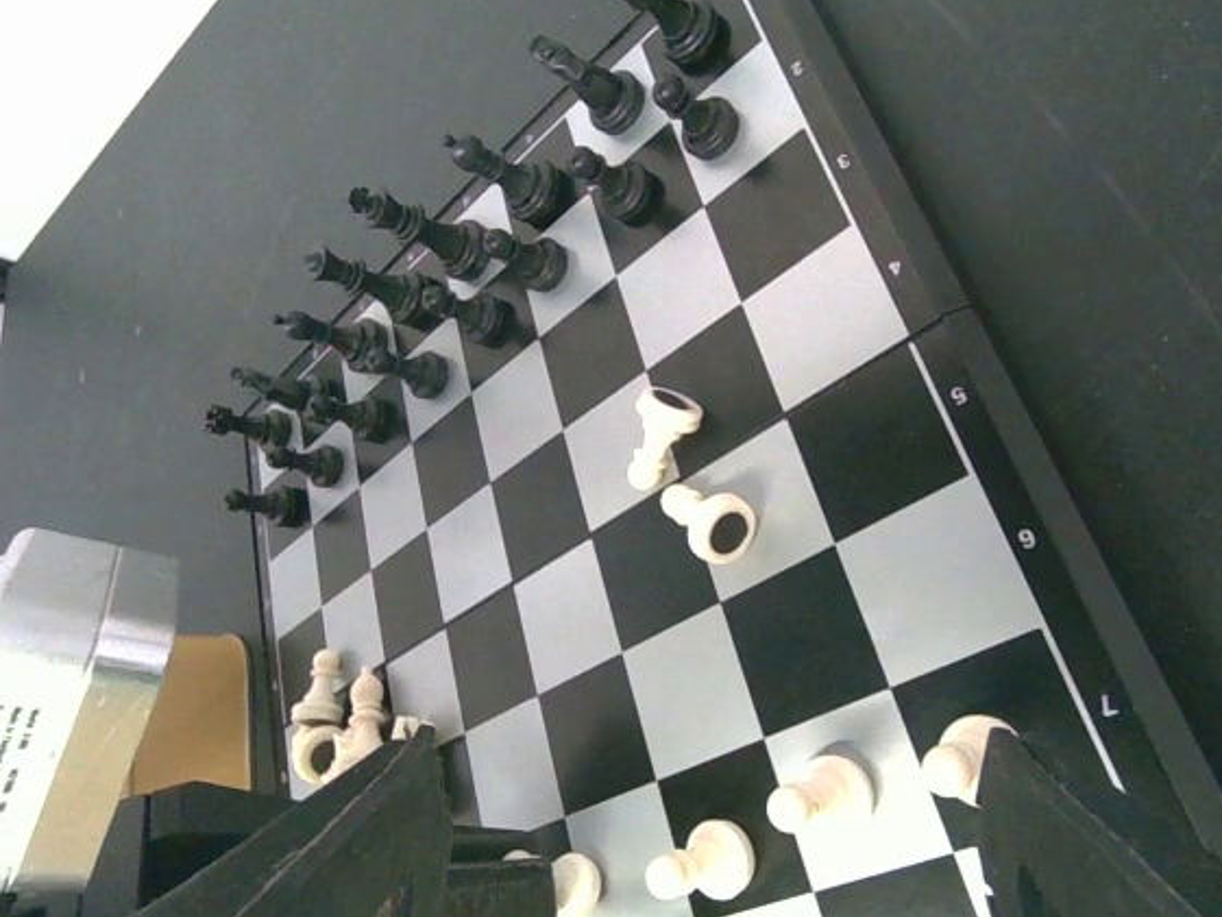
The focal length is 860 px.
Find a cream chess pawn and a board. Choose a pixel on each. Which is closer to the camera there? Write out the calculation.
Cream chess pawn: pixel (713, 865), depth ~ 17.7 cm
Board: pixel (621, 691), depth ~ 20.8 cm
Compare the depths: 17.7 < 20.8
Closer to the camera: cream chess pawn
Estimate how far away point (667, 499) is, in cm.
20.1
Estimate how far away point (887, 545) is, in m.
0.173
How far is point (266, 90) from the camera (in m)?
0.442
